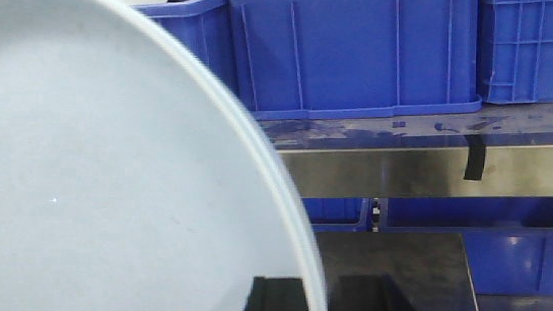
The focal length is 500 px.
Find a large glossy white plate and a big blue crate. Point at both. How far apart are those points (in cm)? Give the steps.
Large glossy white plate: at (144, 196), depth ≈ 13.9 cm
Big blue crate: at (382, 49), depth ≈ 67.1 cm
Difference across the image ≈ 21.9 cm
Depth difference = 67.1 - 13.9 = 53.2 cm
Distance = √(difference across the image² + depth difference²) = √(21.9² + 53.2²) = 57.5 cm
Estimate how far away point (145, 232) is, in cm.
14.2
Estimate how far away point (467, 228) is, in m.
1.120
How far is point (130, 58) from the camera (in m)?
0.122
